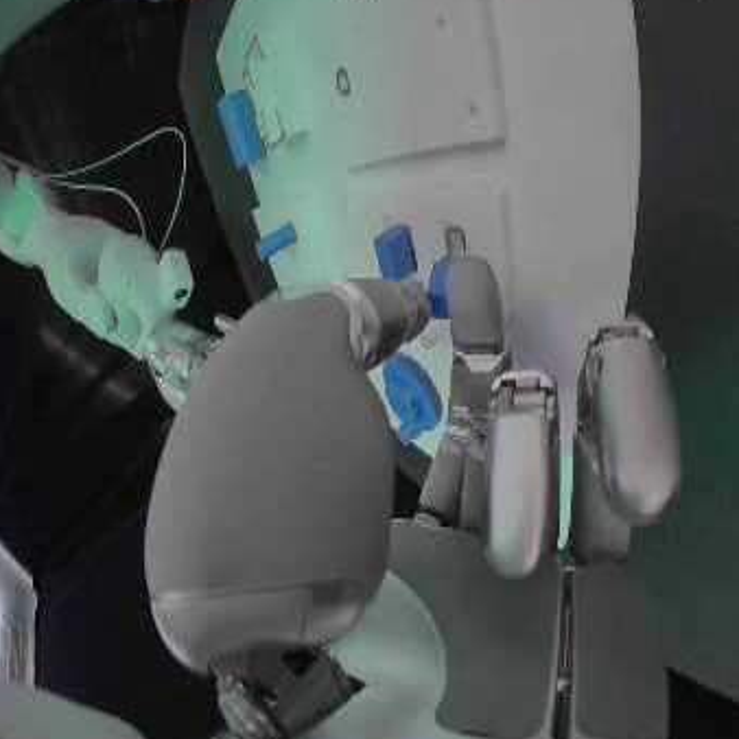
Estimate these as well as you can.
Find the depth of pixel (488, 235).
roughly 11.9cm
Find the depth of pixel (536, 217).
roughly 10.3cm
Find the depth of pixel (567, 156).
roughly 8.1cm
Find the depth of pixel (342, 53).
roughly 12.7cm
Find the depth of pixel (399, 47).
roughly 10.2cm
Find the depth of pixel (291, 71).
roughly 16.3cm
